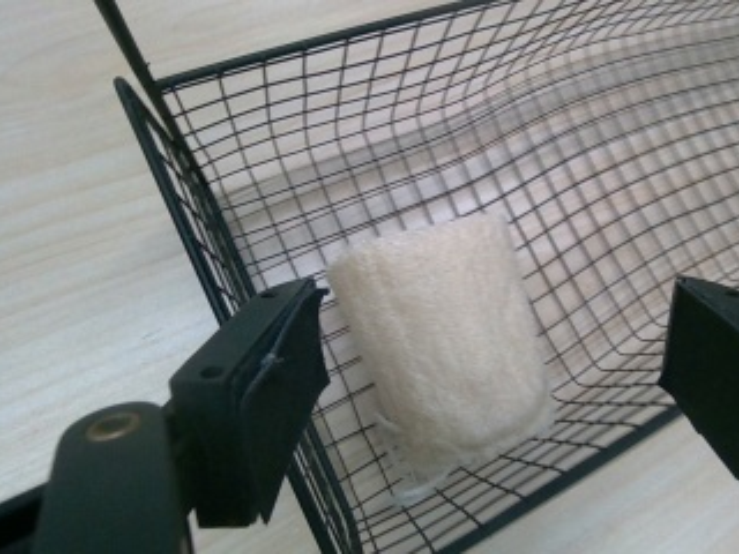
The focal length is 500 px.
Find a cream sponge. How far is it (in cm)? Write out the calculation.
Pixel: (442, 335)
Opposite edges: (411, 232), (480, 462)
Apparent size = √((480 − 411)² + (462 − 232)²) = 240 px
True size ≈ 7.2 cm
Depth = focal length × true size ÷ apparent size = 500 × 7.2 ÷ 240 = 15.0 cm
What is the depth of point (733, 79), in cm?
29.1
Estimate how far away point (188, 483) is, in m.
0.07
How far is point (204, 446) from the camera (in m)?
0.07
